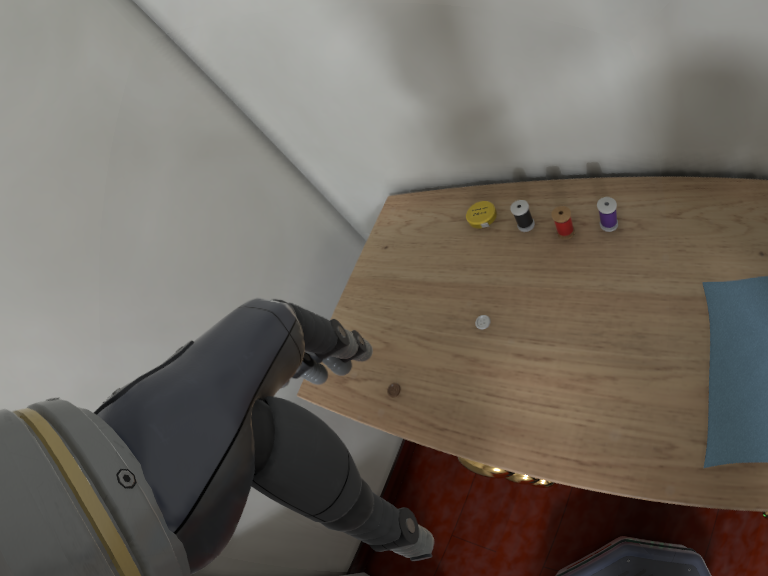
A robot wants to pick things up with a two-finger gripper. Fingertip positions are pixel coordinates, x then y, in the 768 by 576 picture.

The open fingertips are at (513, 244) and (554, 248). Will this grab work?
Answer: No

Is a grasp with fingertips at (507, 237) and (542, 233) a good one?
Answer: No

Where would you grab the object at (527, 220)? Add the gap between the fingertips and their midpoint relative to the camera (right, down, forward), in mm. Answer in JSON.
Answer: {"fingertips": [[510, 225], [539, 215]], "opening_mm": 47, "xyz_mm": [213, -102, 515]}

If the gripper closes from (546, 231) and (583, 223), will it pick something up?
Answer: Yes

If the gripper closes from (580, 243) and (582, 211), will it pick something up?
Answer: No

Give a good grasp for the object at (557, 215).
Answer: [[549, 231], [580, 223]]

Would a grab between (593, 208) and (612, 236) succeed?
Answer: Yes

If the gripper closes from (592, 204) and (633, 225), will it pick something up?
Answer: Yes

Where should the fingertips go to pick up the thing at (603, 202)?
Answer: [[592, 220], [624, 218]]

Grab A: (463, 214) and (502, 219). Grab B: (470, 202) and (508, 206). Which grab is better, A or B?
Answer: A

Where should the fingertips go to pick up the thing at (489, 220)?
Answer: [[464, 226], [502, 207]]

